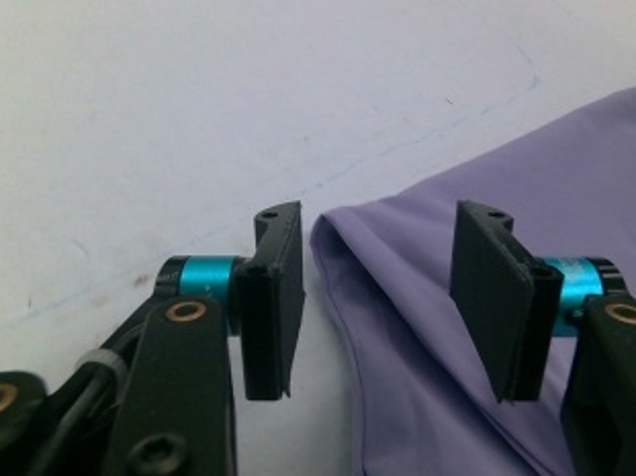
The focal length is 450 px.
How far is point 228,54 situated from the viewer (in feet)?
0.66

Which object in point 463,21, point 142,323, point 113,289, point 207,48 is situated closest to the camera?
point 142,323

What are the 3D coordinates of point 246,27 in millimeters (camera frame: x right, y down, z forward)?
(-34, -102, 215)

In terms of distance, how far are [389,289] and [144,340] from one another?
0.08 metres

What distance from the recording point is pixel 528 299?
0.07 meters

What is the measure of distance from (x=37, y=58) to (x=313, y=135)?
115 mm

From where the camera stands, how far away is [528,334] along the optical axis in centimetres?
7.5

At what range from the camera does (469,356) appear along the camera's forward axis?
0.395 feet

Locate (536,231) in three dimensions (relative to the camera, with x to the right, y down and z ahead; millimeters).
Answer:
(85, -2, 169)

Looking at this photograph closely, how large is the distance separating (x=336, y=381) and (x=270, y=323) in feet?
0.18

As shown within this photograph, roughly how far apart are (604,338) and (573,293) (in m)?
0.01

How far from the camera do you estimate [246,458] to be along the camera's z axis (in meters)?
0.11

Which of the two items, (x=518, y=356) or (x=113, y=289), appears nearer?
(x=518, y=356)

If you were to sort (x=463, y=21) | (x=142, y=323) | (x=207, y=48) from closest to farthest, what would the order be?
(x=142, y=323) < (x=207, y=48) < (x=463, y=21)

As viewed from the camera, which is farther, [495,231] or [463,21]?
[463,21]

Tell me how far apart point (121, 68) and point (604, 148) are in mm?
219

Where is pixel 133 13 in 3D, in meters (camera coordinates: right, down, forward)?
(-0.085, -0.104, 0.208)

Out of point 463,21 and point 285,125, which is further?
point 463,21

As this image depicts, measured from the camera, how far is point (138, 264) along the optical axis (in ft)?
0.45

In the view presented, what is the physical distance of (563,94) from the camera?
225 mm

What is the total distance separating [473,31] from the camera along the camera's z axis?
247 mm

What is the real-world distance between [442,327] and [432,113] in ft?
0.37

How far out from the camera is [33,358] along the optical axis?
4.69 inches
